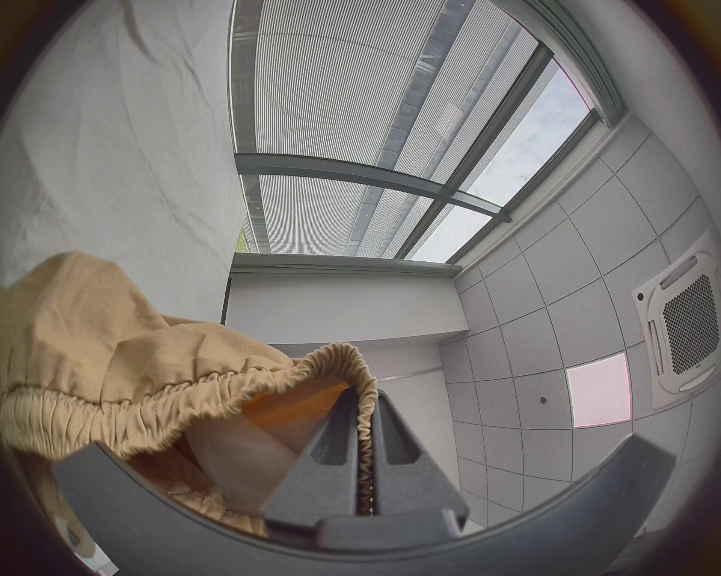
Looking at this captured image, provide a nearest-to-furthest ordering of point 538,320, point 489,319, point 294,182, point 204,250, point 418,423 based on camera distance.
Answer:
point 204,250, point 294,182, point 538,320, point 489,319, point 418,423

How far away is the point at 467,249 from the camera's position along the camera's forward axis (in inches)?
95.31

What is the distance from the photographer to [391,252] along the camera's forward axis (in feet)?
7.458

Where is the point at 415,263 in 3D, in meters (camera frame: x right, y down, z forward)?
(0.696, -0.316, 2.372)

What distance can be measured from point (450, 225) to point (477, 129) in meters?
1.075

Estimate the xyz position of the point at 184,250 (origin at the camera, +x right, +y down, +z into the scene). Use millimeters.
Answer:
(-654, -143, 565)

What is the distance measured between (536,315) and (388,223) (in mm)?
1796

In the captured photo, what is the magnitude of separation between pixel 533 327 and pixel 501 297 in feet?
1.715

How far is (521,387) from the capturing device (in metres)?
1.629

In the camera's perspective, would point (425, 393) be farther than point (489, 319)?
Yes

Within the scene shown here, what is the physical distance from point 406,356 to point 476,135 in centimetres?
277.2

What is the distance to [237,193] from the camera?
1057 mm

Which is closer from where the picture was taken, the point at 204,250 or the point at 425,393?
the point at 204,250

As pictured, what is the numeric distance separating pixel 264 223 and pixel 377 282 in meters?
1.365

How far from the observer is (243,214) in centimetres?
125.8

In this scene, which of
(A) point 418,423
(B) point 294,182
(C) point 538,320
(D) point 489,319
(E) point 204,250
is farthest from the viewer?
(A) point 418,423

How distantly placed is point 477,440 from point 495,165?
3.382 meters

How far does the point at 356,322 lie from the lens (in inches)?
80.66

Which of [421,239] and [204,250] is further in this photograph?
[421,239]

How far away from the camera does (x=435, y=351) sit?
299.3cm

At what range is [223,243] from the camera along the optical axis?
946mm

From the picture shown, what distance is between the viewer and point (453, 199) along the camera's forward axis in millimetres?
1505

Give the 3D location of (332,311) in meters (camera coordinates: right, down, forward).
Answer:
(-0.287, 0.232, 2.007)
